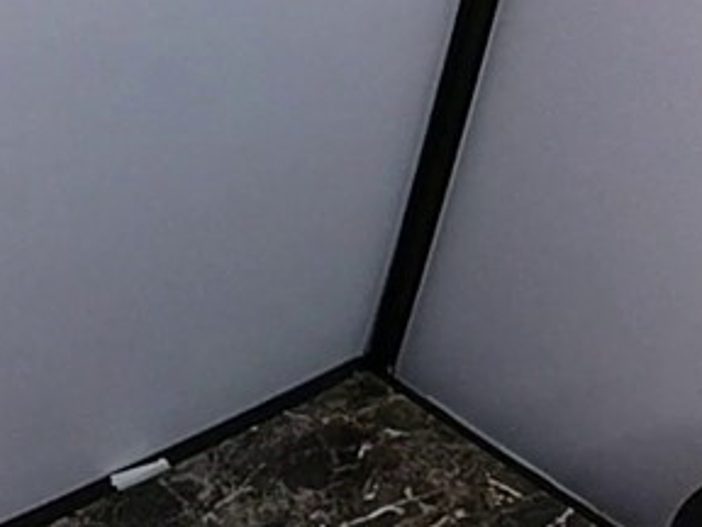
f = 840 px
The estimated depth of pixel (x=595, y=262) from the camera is 33.5 in.
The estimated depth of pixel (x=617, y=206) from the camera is 32.3 in.
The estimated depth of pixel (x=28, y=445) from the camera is 26.6 in.
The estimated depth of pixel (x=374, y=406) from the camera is 36.9 in.
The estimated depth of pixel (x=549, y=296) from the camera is 35.3 in.
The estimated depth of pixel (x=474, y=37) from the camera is 34.0 in.
